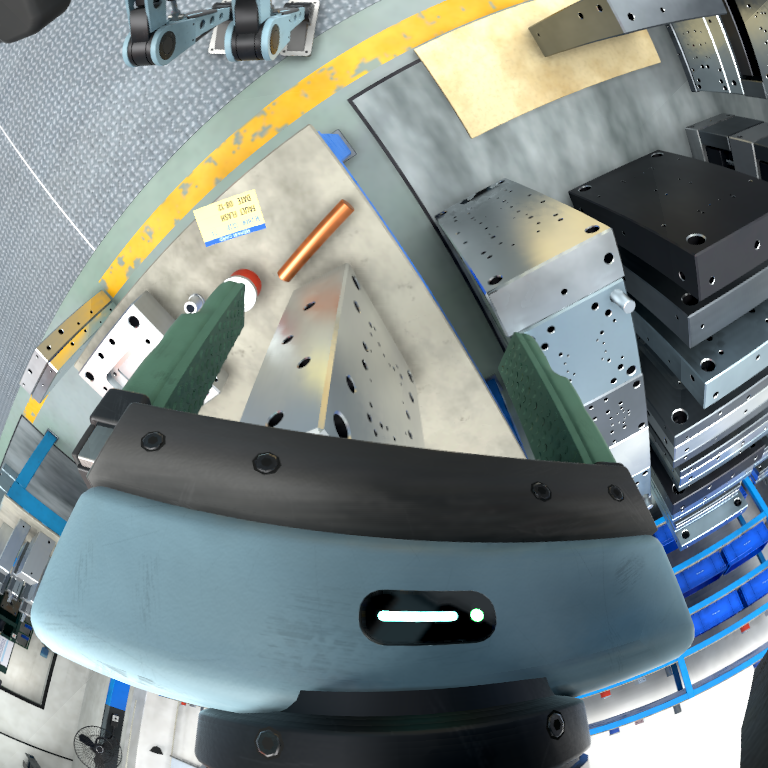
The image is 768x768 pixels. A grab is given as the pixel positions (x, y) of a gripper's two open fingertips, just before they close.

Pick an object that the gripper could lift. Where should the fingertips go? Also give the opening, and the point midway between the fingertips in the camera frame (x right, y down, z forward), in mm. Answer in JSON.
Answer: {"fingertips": [[303, 231], [325, 248]], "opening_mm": 50, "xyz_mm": [-122, -254, 627]}

